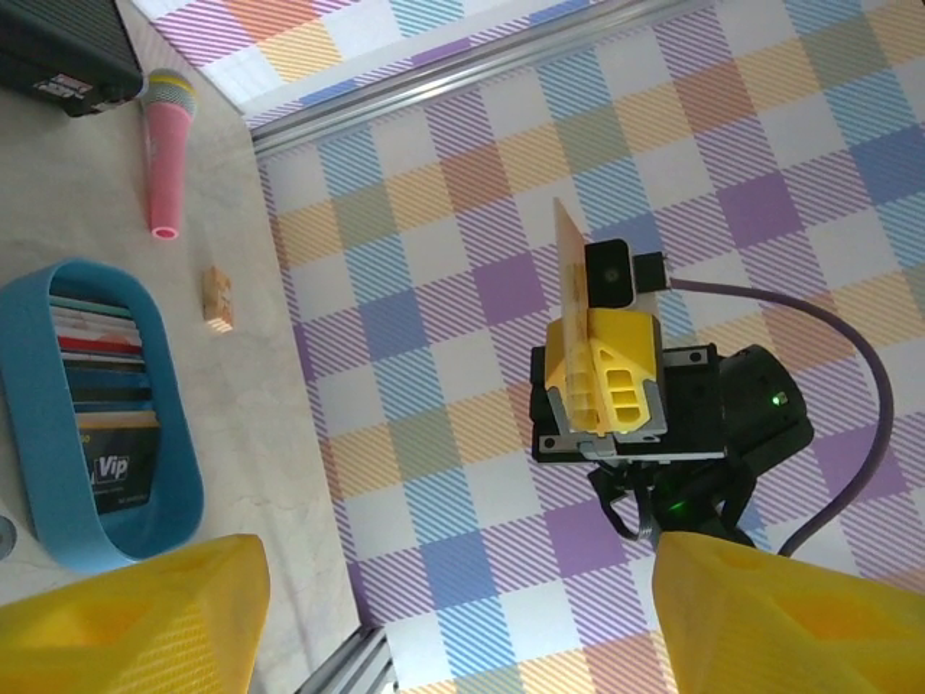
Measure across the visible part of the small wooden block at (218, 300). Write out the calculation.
True size ~ 6.7 cm
Edge pixels: (218, 268), (218, 331)
Size in pixels = 331 - 268 = 63 px
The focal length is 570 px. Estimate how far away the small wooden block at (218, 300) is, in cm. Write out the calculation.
Depth = focal length * true size / size in pixels = 570 * 6.7 / 63 = 60.6 cm
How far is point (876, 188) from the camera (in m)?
0.742
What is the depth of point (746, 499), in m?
0.351
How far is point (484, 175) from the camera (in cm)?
83.5
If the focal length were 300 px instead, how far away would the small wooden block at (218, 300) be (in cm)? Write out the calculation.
Depth = focal length * true size / size in pixels = 300 * 6.7 / 63 = 31.9 cm
